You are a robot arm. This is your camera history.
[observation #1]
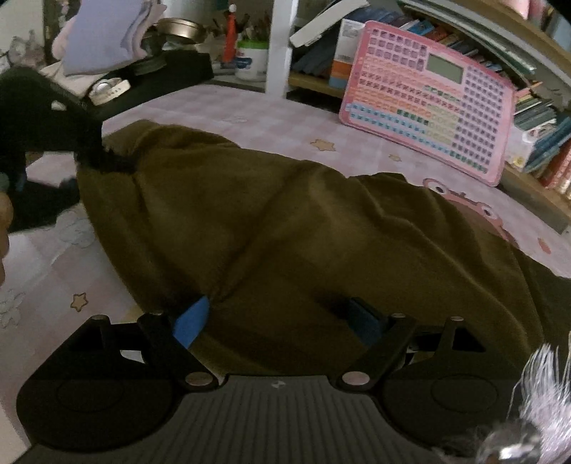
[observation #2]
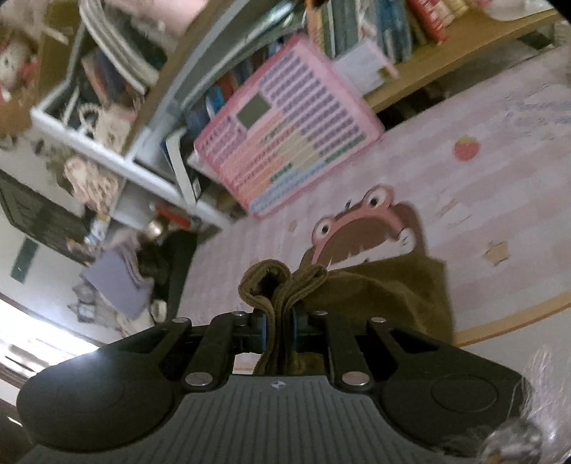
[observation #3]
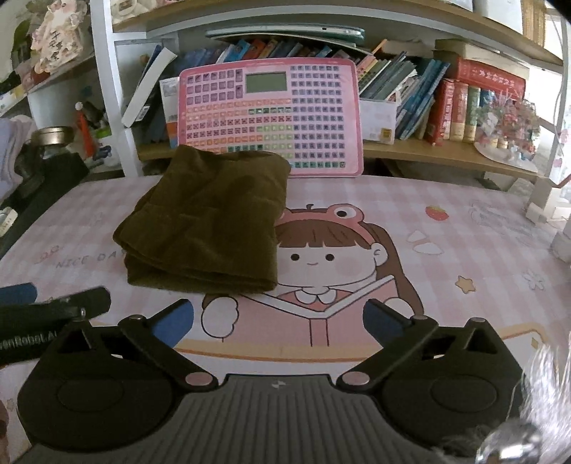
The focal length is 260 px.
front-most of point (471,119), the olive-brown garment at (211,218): olive-brown garment at (211,218)
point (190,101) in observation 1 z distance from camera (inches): 16.8
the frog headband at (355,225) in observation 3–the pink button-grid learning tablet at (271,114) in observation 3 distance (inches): 9.0
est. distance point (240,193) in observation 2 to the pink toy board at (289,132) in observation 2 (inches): 6.7
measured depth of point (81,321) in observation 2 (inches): 77.5
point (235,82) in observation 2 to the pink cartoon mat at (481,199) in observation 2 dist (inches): 17.2
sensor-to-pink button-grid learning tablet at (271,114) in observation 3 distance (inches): 15.9
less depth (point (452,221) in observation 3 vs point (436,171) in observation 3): point (452,221) in observation 3
